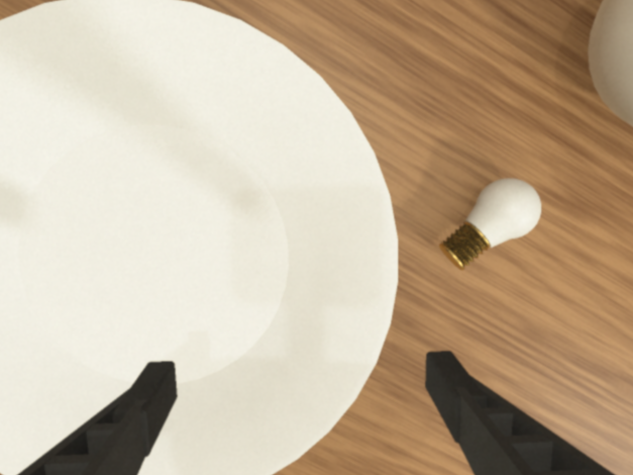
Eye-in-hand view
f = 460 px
Find the distance between the bulb at (494, 220) and the camera.
A. 1.6 inches
B. 3.3 inches
C. 6.7 inches
D. 13.6 inches
C. 6.7 inches
Is the plate at (160, 240) less than 20 inches from the camera?
A. Yes
B. No
A. Yes
Check: the spot at pixel (538, 107) nearer than 20 inches to camera?
A. Yes
B. No
A. Yes
Range to the spot at pixel (450, 57)?
A. 7.1 inches
B. 11.5 inches
C. 4.4 inches
A. 7.1 inches
distance camera the spot at pixel (230, 63)
A. 10.6 inches
B. 18.0 inches
C. 3.6 inches
D. 6.2 inches
D. 6.2 inches
